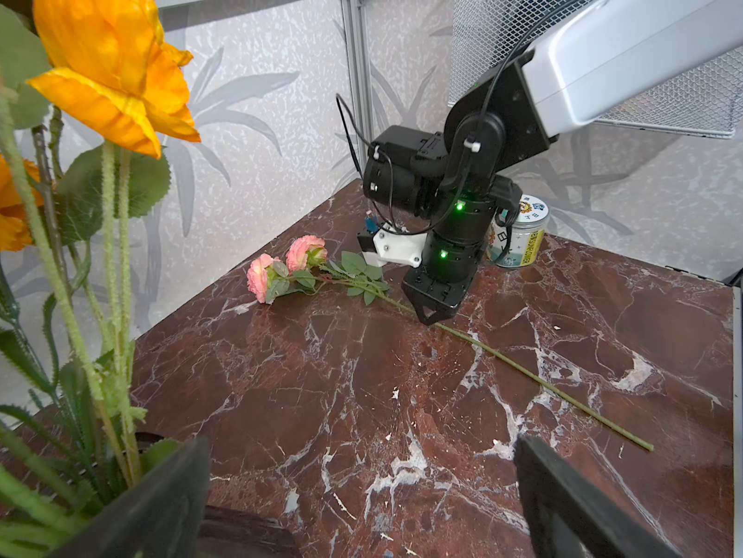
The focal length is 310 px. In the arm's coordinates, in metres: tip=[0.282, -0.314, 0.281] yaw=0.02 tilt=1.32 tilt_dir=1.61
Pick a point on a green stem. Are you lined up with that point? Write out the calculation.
Green stem: at (34, 506)
Going straight down, the gripper lands: below the image
Error right in the image ≈ -0.123 m
Error up in the image ≈ -0.005 m, ignoring height (the point only appears above the landing spot because of the viewpoint)
Image right, in the arm's axes = (cos(yaw), sin(yaw)) = (cos(0.02), sin(0.02)) = (1.000, 0.020)
Image up, in the arm's axes = (-sin(yaw), cos(yaw)) = (-0.020, 1.000)
Move = error right × image right + error up × image up = -0.123 × (1.000, 0.020) + (-0.005) × (-0.020, 1.000) = (-0.123, -0.007) m
Target = tip + move = (0.282, -0.314) + (-0.123, -0.007) = (0.159, -0.321) m
Distance to move = √((-0.123)² + (-0.007)²) = 0.123 m
Lined up (within 0.02 m)? 0.123 ≥ 0.02, so no
